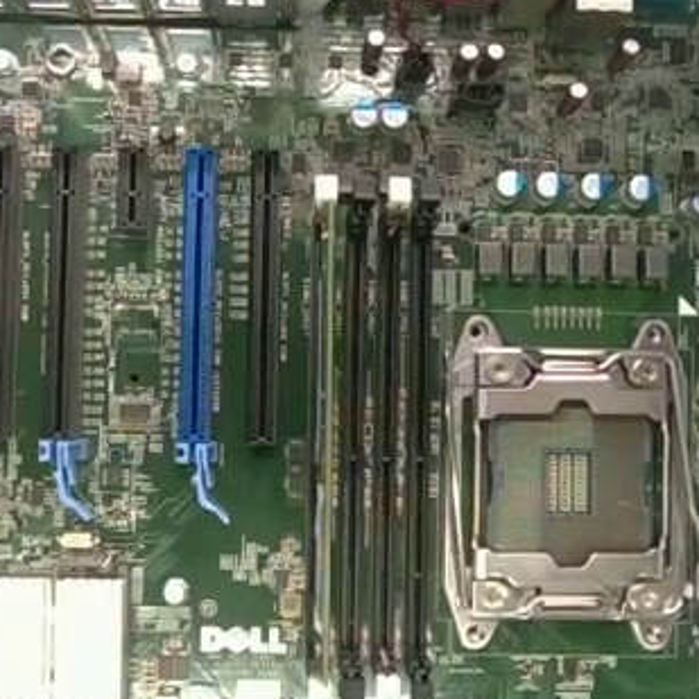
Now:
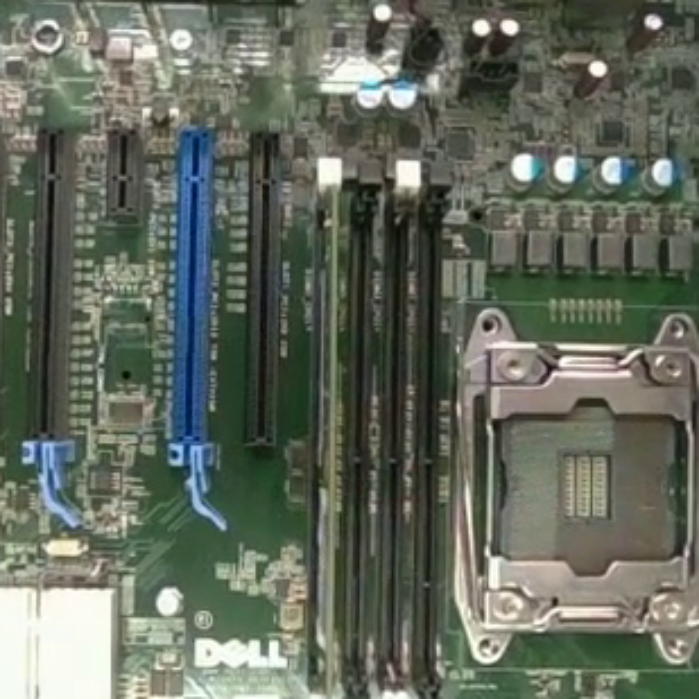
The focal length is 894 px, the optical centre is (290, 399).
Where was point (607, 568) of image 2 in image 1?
[587, 560]
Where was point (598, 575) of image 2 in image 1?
[578, 566]
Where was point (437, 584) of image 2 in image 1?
[428, 575]
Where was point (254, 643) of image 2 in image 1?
[255, 630]
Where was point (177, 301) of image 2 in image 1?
[183, 309]
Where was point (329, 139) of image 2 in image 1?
[325, 156]
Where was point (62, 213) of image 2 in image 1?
[75, 226]
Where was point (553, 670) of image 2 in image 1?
[536, 656]
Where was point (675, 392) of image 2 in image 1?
[651, 394]
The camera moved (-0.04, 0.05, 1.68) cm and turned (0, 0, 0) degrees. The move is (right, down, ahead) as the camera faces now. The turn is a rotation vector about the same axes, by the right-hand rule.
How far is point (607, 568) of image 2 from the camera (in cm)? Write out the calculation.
Same point in image 1: (587, 560)
Lens distortion: small
With the camera's turn undone = (587, 560) rotated by (0, 0, 0) degrees = (587, 560)
Shift in x = 587 - 607 = -20 px
Pixels from centre = 587 - 290 = 297 px
Depth = (focal length * move right - pixels from centre * move ahead) / shift = (894 * (-0.04) - 297 * 1.68) / (-20) = (-35.76 - 498.96) / (-20) = -534.72 / (-20) = 26.7 cm
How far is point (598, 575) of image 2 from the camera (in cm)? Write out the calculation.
Same point in image 1: (578, 566)
Lens distortion: small
With the camera's turn undone = (578, 566) rotated by (0, 0, 0) degrees = (578, 566)
Shift in x = 578 - 598 = -20 px
Pixels from centre = 578 - 290 = 288 px
Depth = (focal length * move right - pixels from centre * move ahead) / shift = (894 * (-0.04) - 288 * 1.68) / (-20) = (-35.76 - 483.84) / (-20) = -519.6 / (-20) = 26.0 cm
